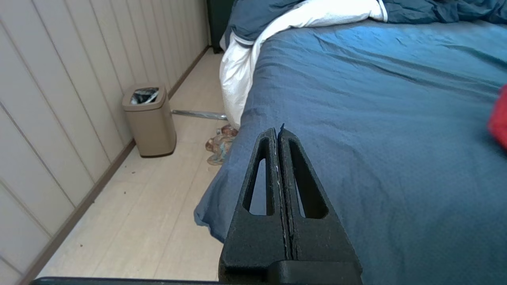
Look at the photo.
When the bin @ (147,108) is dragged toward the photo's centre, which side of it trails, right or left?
left

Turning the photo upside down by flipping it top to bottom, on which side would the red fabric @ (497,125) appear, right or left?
right

